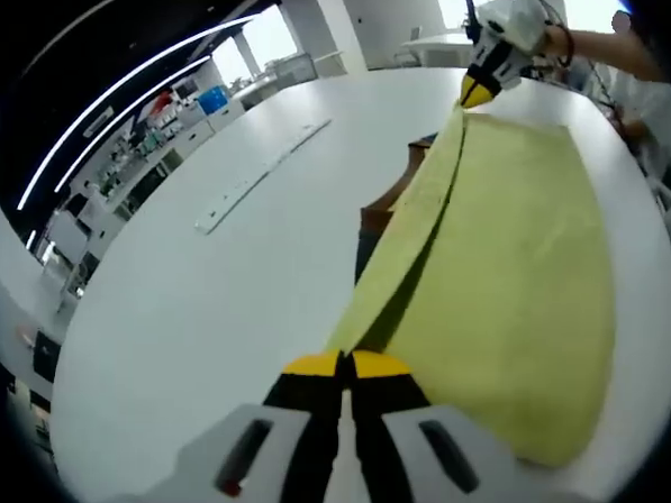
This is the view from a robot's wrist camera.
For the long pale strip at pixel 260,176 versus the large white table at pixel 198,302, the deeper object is the long pale strip.
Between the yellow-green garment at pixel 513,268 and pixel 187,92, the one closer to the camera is the yellow-green garment at pixel 513,268.
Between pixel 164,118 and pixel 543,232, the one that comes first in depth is pixel 543,232.
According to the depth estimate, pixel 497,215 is 15.5 cm from the camera.
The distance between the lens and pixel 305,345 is 15.2 cm.
